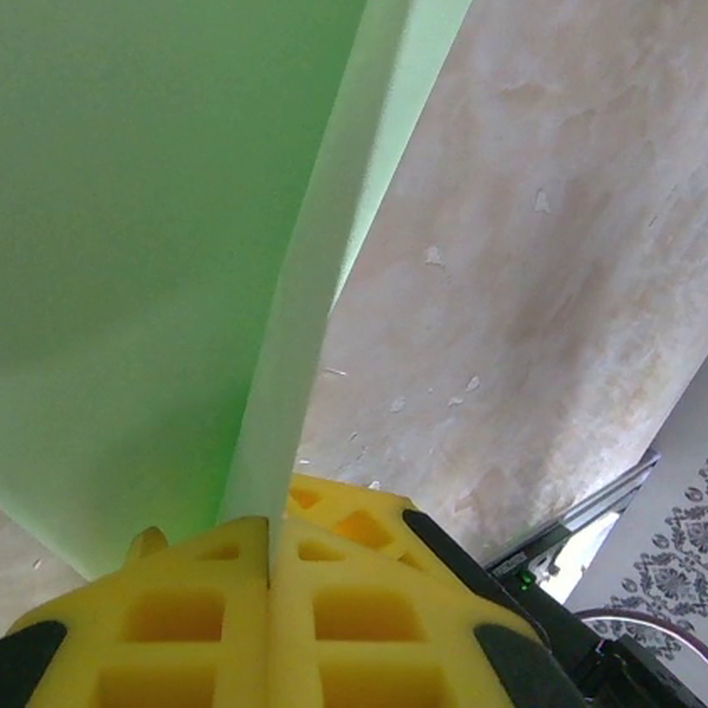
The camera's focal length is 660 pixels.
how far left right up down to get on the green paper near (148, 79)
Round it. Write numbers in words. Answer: Two centimetres to the left; six centimetres up
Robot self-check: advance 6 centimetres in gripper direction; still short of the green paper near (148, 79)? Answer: Nope
